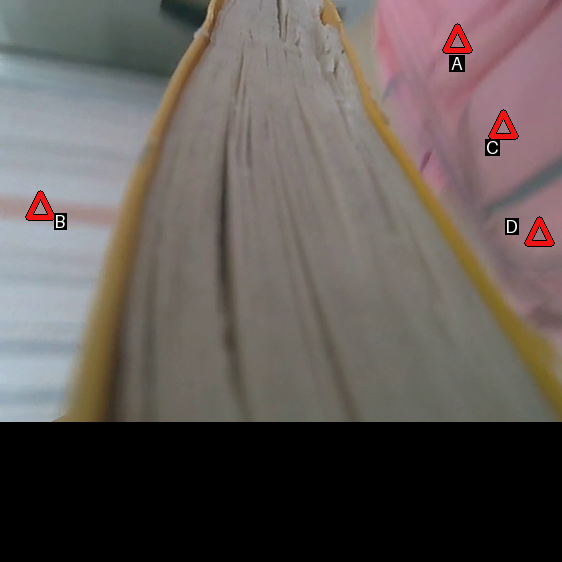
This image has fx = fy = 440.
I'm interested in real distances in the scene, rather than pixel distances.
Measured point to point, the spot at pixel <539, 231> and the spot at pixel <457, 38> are 158 millimetres apart.
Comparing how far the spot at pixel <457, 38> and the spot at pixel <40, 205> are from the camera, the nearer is the spot at pixel <457, 38>.
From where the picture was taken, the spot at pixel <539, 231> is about 237 millimetres away.
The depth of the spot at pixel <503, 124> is 269 millimetres.
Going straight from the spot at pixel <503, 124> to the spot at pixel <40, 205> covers 684 millimetres.
